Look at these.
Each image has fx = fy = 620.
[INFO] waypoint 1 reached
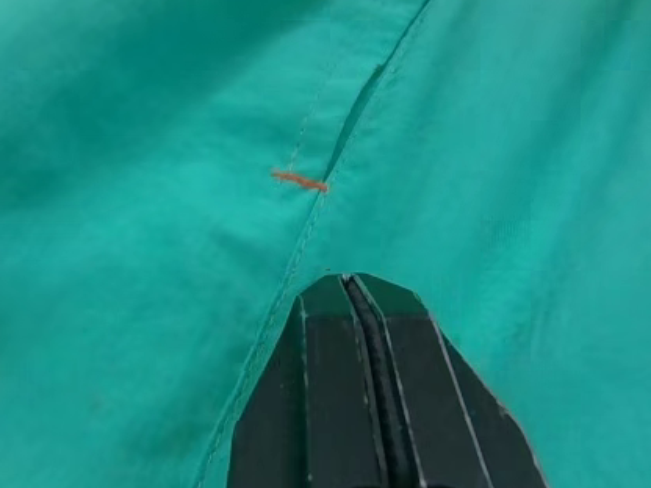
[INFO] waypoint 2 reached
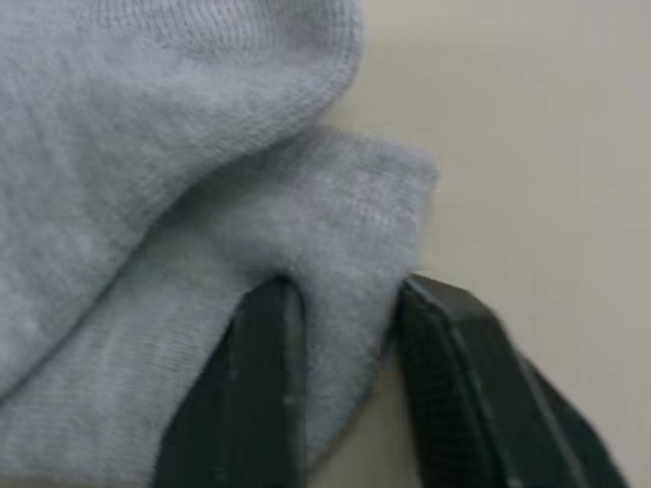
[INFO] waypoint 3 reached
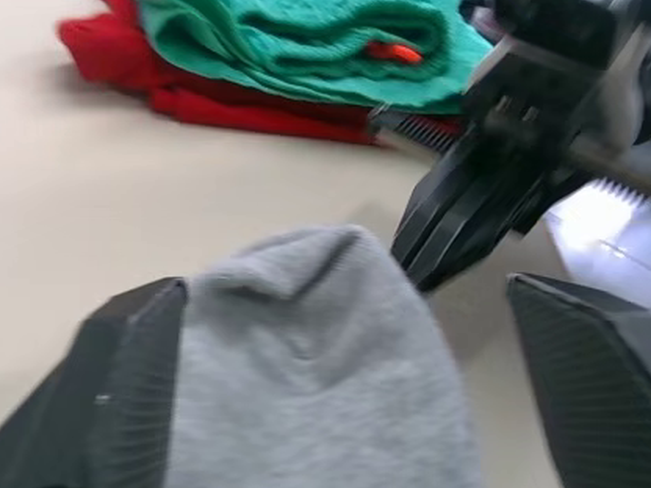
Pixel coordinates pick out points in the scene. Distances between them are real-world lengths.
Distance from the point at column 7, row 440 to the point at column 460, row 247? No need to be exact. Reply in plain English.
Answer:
Estimated: 17 cm.
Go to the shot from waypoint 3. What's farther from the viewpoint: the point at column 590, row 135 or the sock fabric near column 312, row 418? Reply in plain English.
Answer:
My answer is the point at column 590, row 135.
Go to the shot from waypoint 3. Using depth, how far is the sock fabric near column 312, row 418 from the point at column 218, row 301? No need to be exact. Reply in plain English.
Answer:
Roughly 4 cm in a straight line.
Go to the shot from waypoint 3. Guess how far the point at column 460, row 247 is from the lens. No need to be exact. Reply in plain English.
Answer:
That's 21 cm.
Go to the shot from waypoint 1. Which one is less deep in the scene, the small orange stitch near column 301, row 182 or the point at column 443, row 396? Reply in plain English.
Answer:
I'd say the point at column 443, row 396.
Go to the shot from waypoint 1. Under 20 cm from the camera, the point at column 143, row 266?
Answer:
Yes.
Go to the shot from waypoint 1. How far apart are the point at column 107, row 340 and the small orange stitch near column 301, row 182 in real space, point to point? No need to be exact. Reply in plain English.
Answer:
They're about 4 cm apart.
